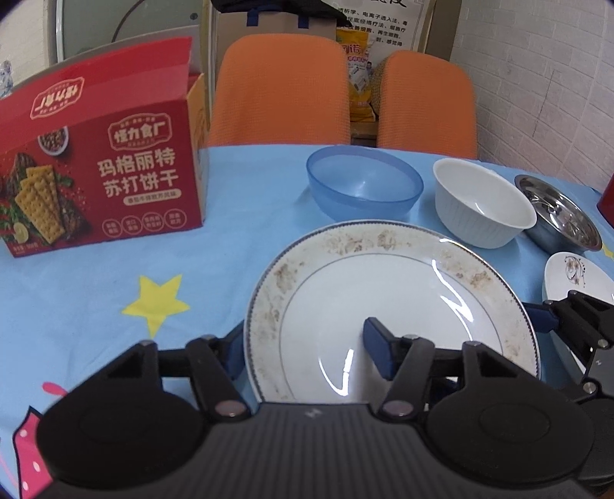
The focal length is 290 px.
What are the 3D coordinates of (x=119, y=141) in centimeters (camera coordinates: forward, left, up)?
(15.0, 13.5, 7.8)

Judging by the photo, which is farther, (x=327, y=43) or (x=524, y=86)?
(x=524, y=86)

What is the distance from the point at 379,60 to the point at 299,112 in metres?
0.683

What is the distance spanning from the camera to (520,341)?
0.143 meters

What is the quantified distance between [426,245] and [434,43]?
131.7 cm

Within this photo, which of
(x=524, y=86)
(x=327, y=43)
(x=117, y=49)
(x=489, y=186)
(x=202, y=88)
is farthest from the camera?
(x=524, y=86)

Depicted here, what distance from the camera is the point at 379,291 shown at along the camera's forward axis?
0.587 ft

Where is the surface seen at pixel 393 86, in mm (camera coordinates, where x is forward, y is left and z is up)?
(702, -218, 487)

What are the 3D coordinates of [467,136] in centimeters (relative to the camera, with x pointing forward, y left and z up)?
(80.4, -50.1, 39.9)

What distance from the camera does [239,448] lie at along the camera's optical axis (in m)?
0.047

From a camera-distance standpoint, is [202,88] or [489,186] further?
[489,186]

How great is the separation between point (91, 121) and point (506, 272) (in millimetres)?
358

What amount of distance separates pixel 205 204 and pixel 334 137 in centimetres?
54.7

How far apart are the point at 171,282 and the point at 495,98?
3.851 ft

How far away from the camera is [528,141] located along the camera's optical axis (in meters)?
0.706

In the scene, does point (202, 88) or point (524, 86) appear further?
point (524, 86)

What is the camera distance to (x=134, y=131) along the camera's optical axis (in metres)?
0.149

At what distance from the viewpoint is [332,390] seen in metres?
0.135

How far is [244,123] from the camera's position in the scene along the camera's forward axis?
2.211ft

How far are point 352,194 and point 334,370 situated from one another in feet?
0.608

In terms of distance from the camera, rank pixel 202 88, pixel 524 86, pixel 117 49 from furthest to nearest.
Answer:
pixel 524 86, pixel 202 88, pixel 117 49

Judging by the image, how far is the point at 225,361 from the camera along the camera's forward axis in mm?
109

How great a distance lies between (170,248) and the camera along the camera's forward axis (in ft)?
0.668
